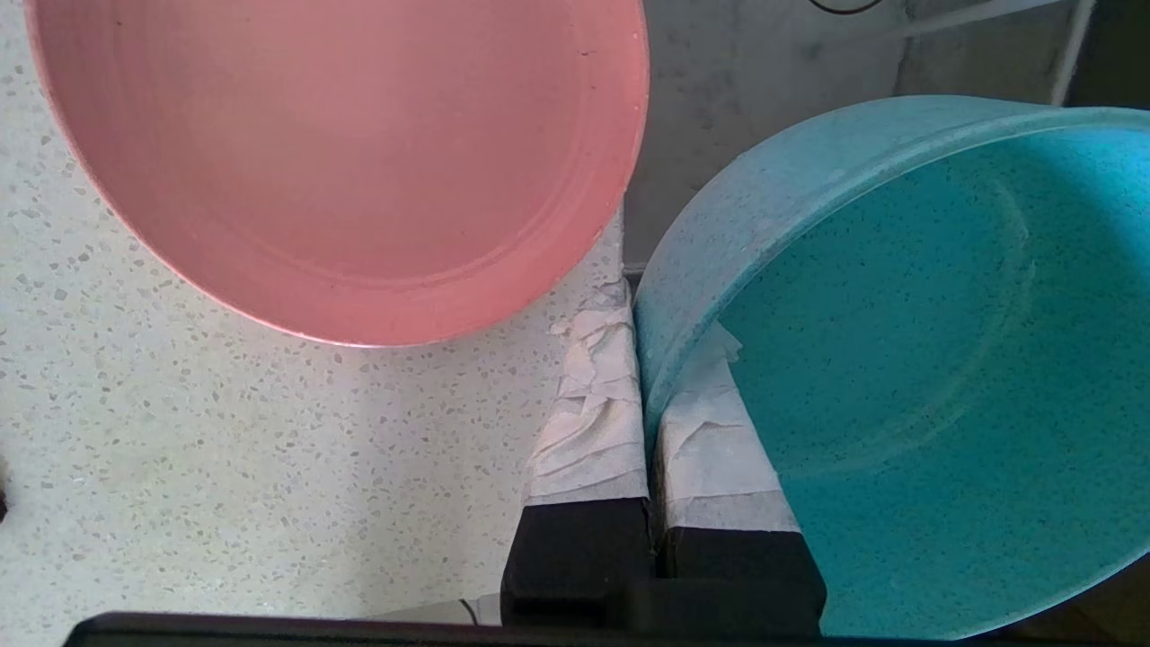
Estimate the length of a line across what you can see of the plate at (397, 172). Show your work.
Physical span ≈ 19.3 cm
Opposite edges: (86, 172), (632, 172)
Apparent span = 632 − 86 = 546 px
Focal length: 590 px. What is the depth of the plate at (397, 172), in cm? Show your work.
Distance from the camera = focal length × physical span / apparent span = 590 × 19.3 / 546 = 20.9 cm
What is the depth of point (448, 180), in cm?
24.3
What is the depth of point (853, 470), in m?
0.19
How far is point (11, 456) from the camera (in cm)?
25.0
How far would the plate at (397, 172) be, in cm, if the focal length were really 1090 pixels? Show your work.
Distance from the camera = focal length × physical span / apparent span = 1090 × 19.3 / 546 = 38.5 cm
